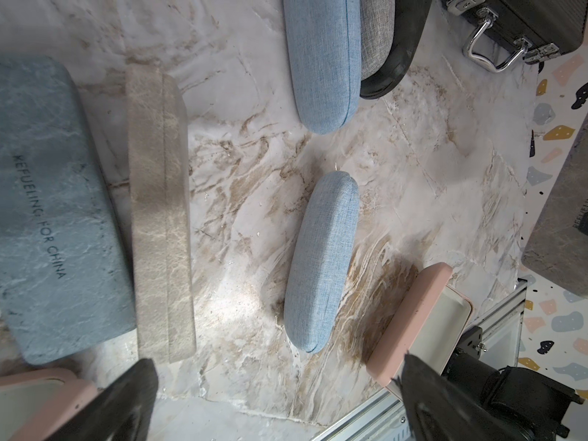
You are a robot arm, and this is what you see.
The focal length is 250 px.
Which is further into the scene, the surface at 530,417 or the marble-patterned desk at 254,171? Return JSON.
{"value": "surface at 530,417"}
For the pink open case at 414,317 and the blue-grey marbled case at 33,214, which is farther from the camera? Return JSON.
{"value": "pink open case"}
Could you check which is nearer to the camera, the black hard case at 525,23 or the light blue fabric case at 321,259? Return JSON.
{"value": "light blue fabric case"}
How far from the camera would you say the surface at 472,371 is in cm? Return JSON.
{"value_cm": 41.5}
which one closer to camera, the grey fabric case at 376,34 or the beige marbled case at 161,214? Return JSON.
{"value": "beige marbled case"}
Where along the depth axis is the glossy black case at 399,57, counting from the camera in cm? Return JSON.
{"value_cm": 22.0}
